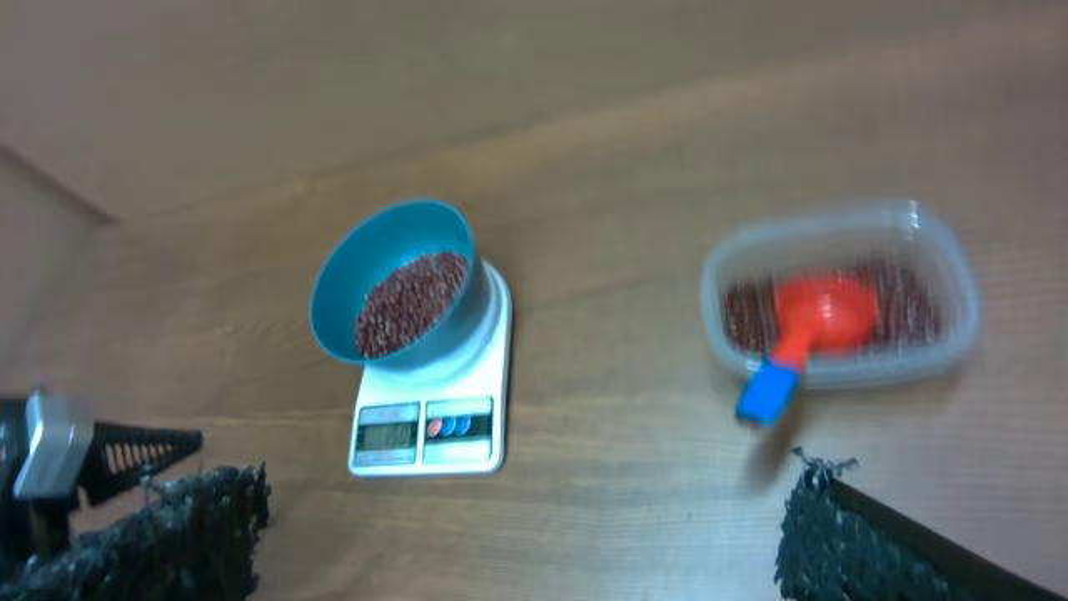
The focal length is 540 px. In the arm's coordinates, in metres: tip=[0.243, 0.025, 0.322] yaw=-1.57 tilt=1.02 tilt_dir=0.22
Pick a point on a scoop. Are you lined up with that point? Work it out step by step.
Scoop: pixel (825, 303)
Going straight down, the gripper lands at: (697, 599)
Offset right in the image ≈ 0.118 m
Offset up in the image ≈ 0.177 m
Image right, in the arm's axes = (cos(yaw), sin(yaw)) = (cos(-1.57), sin(-1.57)) = (0.001, -1.000)
Image up, in the arm's axes = (-sin(yaw), cos(yaw)) = (1.000, 0.001)
Move = offset right * image right + offset up * image up = 0.118 * (0.001, -1.000) + 0.177 * (1.000, 0.001) = (0.177, -0.118) m
Target = tip + move = (0.243, 0.025) + (0.177, -0.118) = (0.420, -0.093) m
Length of the move = sqrt(0.177^2 + (-0.118)^2) = 0.213 m
Lined up (within 0.02 m)? 0.213 >= 0.02, so no
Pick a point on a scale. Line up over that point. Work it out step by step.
Scale: pixel (428, 418)
Going straight down, the gripper lands at: (697, 599)
Offset right in the image ≈ -0.213 m
Offset up in the image ≈ 0.145 m
Image right, in the arm's axes = (cos(yaw), sin(yaw)) = (cos(-1.57), sin(-1.57)) = (0.001, -1.000)
Image up, in the arm's axes = (-sin(yaw), cos(yaw)) = (1.000, 0.001)
Move = offset right * image right + offset up * image up = -0.213 * (0.001, -1.000) + 0.145 * (1.000, 0.001) = (0.145, 0.213) m
Target = tip + move = (0.243, 0.025) + (0.145, 0.213) = (0.388, 0.238) m
Length of the move = sqrt(0.145^2 + 0.213^2) = 0.258 m
Lined up before moving (within 0.02 m)? 0.258 >= 0.02, so no
